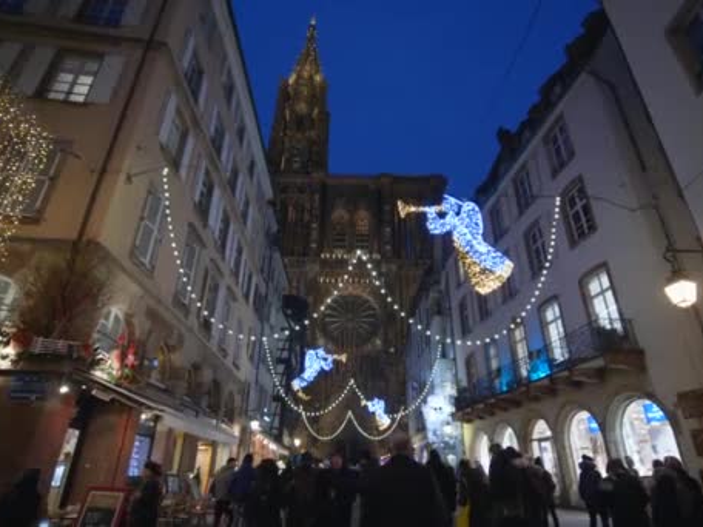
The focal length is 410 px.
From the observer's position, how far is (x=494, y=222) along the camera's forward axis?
17.9 metres

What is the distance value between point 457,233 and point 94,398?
8.65m

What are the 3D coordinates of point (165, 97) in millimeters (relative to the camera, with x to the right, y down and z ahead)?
(-4654, -4195, 10840)

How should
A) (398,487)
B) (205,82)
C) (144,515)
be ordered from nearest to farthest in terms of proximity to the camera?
1. (398,487)
2. (144,515)
3. (205,82)

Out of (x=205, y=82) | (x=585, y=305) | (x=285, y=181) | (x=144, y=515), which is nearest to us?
(x=144, y=515)

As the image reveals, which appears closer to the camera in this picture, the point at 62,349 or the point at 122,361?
the point at 62,349

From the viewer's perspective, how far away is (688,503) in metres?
4.90

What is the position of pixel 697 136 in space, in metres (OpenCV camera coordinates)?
(5.91, -2.17, 6.64)

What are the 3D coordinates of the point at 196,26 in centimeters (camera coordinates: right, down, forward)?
(-459, -710, 1278)

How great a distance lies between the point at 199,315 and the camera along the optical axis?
13.4 metres

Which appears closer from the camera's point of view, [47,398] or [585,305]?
[47,398]

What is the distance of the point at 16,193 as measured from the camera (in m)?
8.66

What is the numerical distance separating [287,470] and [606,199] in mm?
10304

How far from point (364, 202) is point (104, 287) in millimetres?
42827

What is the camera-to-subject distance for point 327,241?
47254 millimetres

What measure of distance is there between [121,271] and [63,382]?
2.44 metres

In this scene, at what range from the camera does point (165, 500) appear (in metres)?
9.05

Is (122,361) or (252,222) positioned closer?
(122,361)

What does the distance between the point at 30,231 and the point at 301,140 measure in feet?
163

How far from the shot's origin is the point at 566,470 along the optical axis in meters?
11.7

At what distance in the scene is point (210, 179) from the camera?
14.4m

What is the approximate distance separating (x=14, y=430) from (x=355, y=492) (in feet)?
17.9

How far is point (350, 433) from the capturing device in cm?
4158
